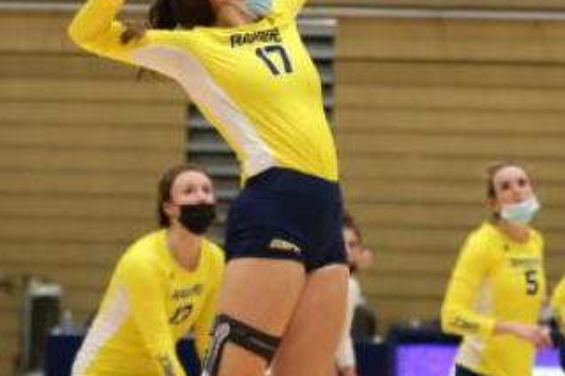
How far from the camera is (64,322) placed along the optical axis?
1781 centimetres

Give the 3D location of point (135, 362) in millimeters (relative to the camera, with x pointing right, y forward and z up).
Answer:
(-617, 7275, -731)

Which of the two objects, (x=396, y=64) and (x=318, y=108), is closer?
(x=318, y=108)

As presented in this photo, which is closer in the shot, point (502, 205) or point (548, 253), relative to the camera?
point (502, 205)

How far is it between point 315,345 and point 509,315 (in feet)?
11.1

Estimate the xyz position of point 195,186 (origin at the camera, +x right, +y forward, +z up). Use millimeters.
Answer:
(-360, 7122, 8)

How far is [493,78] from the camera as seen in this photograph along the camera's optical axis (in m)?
20.7

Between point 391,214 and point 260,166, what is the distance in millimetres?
15068

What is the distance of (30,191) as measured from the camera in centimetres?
2103

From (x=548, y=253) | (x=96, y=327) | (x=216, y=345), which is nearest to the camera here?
(x=216, y=345)

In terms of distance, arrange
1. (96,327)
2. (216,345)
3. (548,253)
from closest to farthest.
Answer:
(216,345) → (96,327) → (548,253)

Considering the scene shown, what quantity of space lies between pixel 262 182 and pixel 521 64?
1553 centimetres

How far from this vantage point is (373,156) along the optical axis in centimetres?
2059

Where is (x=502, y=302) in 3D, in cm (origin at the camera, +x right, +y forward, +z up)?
(111, 872, -58)

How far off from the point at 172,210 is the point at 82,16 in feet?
5.55

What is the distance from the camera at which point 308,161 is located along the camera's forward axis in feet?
18.1

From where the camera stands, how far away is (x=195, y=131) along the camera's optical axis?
21077 millimetres

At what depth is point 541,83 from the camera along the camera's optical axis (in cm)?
2061

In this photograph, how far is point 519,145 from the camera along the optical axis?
20.5 m

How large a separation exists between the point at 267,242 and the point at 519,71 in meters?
15.6

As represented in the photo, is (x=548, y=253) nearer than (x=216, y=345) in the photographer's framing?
No

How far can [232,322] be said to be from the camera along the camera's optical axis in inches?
213

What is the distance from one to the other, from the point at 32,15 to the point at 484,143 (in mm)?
5709
